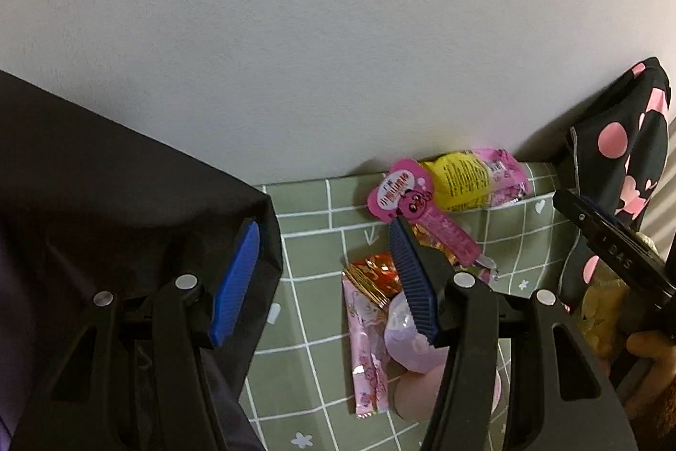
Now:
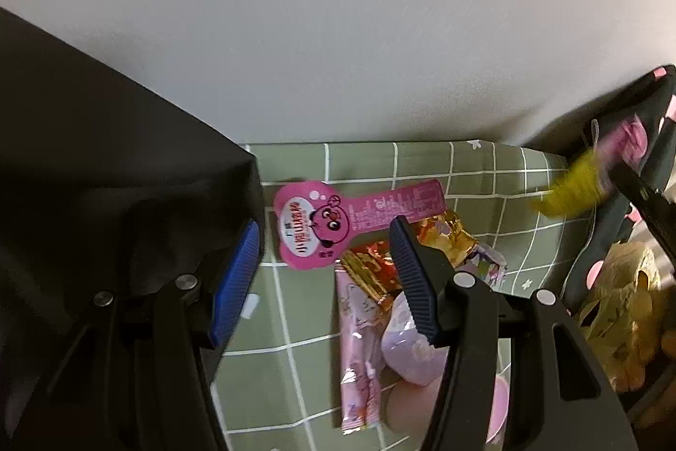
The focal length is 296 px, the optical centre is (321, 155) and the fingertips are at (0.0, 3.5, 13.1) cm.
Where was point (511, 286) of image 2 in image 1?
[508, 287]
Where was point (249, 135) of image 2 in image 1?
[262, 177]
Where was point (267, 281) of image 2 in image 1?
[287, 293]
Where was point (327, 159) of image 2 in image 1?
[329, 192]
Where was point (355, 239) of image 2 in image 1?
[356, 253]
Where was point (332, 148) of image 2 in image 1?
[333, 182]
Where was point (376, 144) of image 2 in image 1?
[373, 175]
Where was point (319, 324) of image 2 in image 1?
[331, 326]
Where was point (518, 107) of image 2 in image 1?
[502, 123]
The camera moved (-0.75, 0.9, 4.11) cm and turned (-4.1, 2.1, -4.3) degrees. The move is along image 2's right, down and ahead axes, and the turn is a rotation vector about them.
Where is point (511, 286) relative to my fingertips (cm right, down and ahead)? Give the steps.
In image 1: (508, 287)
Lens distortion: too large to triangulate
Depth by eye ≈ 23.0 cm
Right of the camera ≈ 19.2 cm
Down from the camera ≈ 13.3 cm
From the fingertips = (right, down, depth) - fingertips = (19.2, 13.3, 23.0) - (0.0, 3.5, 13.1) = (19.2, 9.8, 9.9) cm
Between the fingers? no
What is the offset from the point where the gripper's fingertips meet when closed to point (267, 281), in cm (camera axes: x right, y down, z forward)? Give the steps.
In image 1: (287, 293)
Lens distortion: too large to triangulate
Depth by eye ≈ 15.5 cm
Right of the camera ≈ -3.1 cm
Down from the camera ≈ 7.2 cm
From the fingertips = (right, down, depth) - fingertips = (-3.1, 7.2, 15.5) - (0.0, 3.5, 13.1) = (-3.1, 3.7, 2.4) cm
Between the fingers? no
